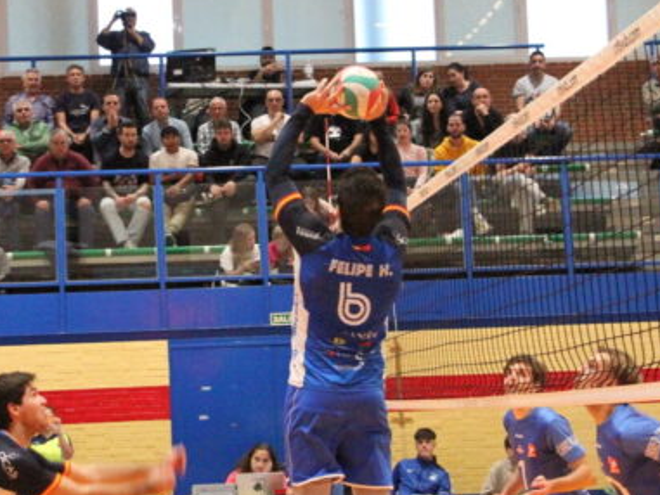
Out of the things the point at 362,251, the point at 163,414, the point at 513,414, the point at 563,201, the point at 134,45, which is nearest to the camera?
the point at 362,251

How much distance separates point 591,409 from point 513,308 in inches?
252

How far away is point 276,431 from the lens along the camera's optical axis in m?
17.4

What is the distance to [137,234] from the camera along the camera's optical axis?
16.9m

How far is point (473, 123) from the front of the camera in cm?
1938

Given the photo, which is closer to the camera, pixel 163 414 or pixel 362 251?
pixel 362 251

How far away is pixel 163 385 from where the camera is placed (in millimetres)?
17404

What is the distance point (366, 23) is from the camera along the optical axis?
2541 centimetres

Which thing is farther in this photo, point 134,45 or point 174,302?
point 134,45

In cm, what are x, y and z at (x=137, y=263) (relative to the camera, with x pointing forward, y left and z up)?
(1706, 220, -19)

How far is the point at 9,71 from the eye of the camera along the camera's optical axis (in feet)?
80.6

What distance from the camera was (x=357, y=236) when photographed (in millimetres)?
7050

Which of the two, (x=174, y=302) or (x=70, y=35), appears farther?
(x=70, y=35)

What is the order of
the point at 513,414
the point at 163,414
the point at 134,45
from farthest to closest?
the point at 134,45, the point at 163,414, the point at 513,414

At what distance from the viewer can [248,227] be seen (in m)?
16.9

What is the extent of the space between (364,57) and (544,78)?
161 inches

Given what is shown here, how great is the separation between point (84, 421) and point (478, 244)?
17.3 ft

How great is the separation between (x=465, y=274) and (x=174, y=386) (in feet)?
13.7

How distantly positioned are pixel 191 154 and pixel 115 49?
554cm

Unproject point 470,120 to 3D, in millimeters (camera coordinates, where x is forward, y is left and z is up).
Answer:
(19396, -1831, 1661)

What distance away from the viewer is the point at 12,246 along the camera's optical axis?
16.8 meters

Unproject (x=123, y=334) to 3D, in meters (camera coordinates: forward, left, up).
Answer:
(17.28, 2.39, -1.01)

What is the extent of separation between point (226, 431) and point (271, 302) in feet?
5.26
